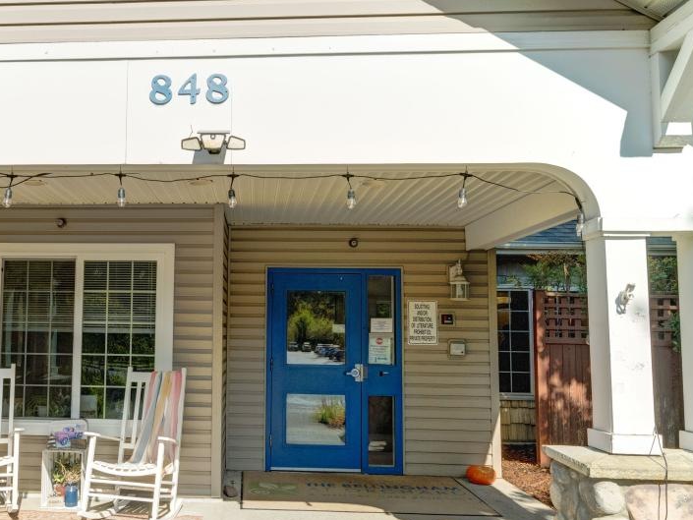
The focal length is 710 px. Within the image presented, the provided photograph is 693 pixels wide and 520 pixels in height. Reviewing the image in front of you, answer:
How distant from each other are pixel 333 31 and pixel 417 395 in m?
4.50

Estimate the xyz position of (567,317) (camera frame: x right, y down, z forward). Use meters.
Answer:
(2.35, 0.66, 8.64)

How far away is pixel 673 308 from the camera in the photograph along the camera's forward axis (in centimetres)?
765

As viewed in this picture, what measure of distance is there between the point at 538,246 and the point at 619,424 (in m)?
4.33

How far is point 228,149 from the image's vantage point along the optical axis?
3669mm

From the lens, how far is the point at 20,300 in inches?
235

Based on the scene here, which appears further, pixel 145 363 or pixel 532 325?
pixel 532 325

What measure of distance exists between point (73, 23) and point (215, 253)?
279cm

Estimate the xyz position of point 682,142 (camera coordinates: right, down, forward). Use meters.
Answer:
(1.59, -0.58, 3.94)

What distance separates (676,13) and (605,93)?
0.46 meters

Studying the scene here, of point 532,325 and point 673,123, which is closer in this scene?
point 673,123

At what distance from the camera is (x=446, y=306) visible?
7.54m

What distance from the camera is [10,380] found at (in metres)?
5.75

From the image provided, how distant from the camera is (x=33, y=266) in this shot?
6.01 m

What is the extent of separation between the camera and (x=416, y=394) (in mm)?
7452

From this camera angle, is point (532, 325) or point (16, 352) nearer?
point (16, 352)

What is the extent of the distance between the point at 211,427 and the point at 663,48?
428cm

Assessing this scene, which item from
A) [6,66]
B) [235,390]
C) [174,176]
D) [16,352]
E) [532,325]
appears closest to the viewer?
[6,66]

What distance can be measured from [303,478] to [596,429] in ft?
12.1

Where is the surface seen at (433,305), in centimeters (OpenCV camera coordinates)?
(79, 46, 749)

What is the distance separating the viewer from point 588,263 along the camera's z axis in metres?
4.08

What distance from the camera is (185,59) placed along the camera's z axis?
370cm

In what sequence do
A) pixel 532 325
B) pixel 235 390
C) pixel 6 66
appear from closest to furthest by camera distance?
pixel 6 66
pixel 235 390
pixel 532 325
